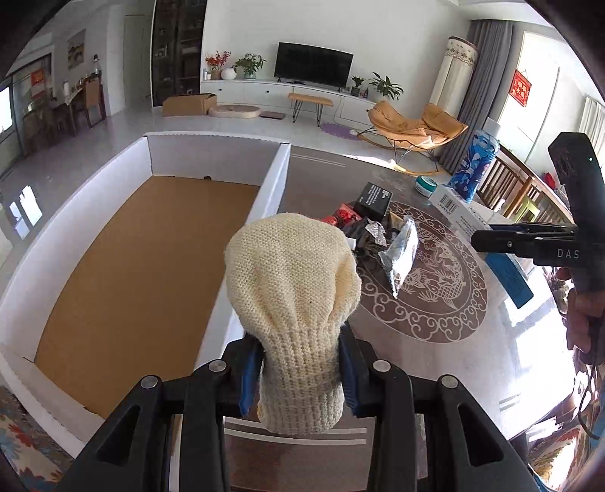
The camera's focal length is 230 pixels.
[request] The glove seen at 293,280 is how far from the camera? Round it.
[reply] I'd say 9 cm.
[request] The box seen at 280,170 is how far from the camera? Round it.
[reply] I'd say 30 cm.
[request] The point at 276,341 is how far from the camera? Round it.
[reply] I'd say 9 cm.
